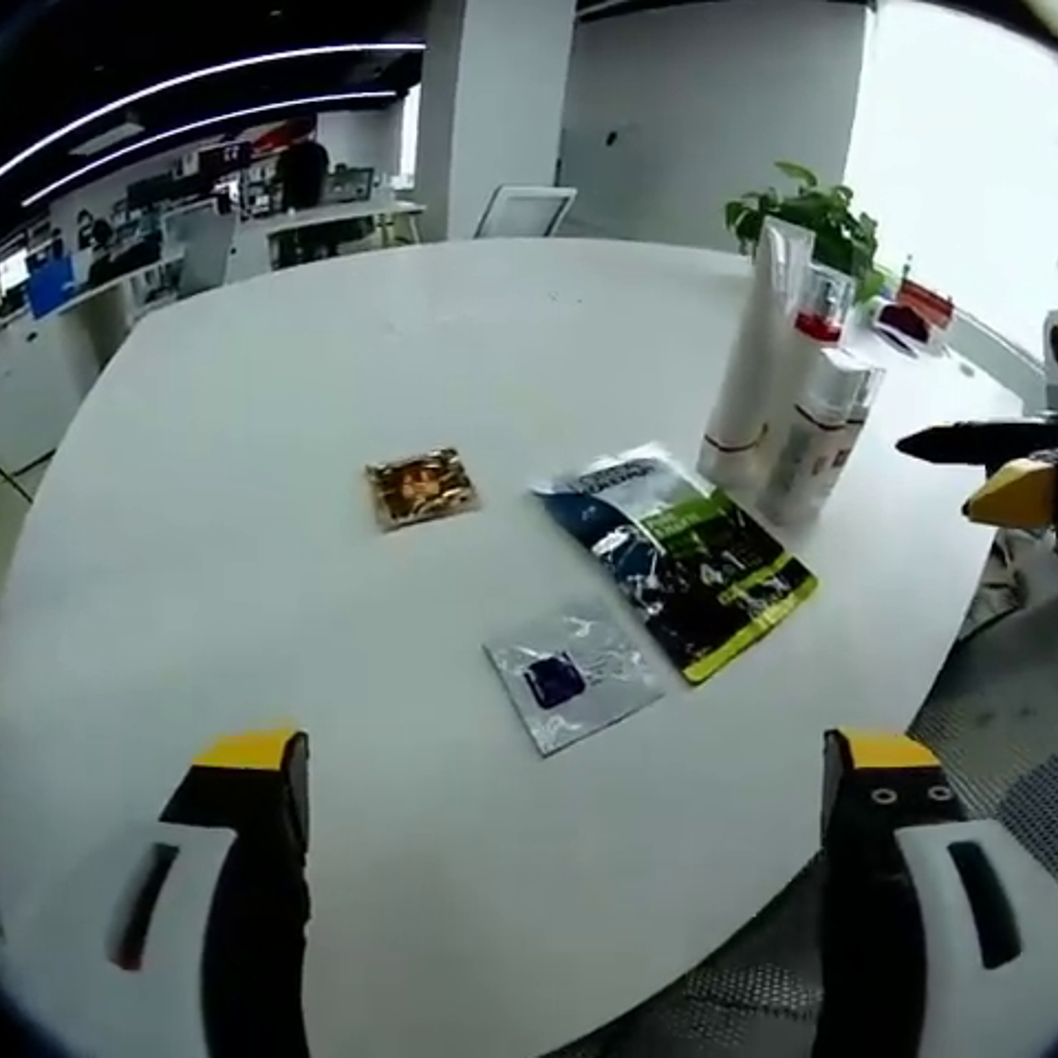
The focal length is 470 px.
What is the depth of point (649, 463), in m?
0.33
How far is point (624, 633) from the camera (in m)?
0.23
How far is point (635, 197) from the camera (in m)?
2.62
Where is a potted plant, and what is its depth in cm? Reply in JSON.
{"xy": [845, 241], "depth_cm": 68.7}
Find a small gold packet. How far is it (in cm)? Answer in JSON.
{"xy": [428, 486], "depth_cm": 29.2}
